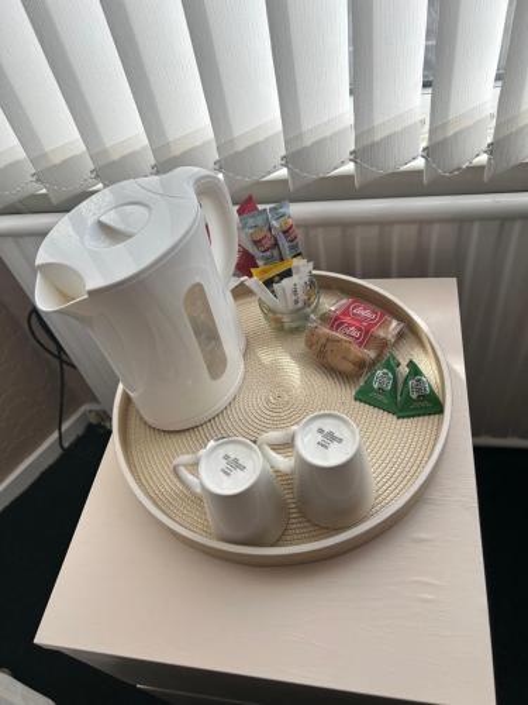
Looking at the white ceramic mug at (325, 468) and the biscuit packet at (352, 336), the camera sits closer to the white ceramic mug.
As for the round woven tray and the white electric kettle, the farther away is the round woven tray.
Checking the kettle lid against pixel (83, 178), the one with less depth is the kettle lid.
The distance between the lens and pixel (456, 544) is 646 mm.
